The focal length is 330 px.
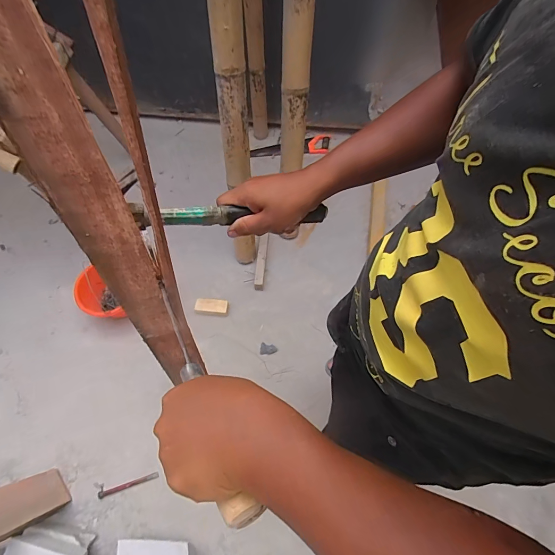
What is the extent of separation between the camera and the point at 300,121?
3.669ft

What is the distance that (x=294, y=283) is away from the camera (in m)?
1.437

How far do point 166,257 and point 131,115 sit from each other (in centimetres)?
14.4

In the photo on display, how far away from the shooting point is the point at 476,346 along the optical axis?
0.211m

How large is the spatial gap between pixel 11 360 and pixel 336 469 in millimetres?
1497

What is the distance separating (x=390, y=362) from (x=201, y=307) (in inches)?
43.84

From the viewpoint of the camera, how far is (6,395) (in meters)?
1.192

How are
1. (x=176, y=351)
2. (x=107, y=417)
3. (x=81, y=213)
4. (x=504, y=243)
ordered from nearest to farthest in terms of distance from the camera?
(x=504, y=243) < (x=81, y=213) < (x=176, y=351) < (x=107, y=417)

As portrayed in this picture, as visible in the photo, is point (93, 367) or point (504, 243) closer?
point (504, 243)

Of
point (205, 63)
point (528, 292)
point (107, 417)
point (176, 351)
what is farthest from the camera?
point (205, 63)

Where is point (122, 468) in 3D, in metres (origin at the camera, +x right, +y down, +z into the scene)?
(-0.520, 0.637, 1.112)

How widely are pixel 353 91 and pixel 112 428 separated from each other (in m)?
1.861

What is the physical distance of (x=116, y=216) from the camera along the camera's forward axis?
0.927 feet

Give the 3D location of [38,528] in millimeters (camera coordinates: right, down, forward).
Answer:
(-680, 714, 945)

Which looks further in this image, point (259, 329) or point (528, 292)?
point (259, 329)

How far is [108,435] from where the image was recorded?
3.827 feet

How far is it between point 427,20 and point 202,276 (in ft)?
5.891

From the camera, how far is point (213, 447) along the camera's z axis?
0.726 ft

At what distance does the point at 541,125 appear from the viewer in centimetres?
17.0

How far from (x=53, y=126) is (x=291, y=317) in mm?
1212

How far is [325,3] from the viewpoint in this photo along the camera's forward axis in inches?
48.35

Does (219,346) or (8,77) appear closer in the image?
(8,77)

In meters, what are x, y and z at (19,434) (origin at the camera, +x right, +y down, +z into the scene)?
(-0.878, 0.533, 1.131)
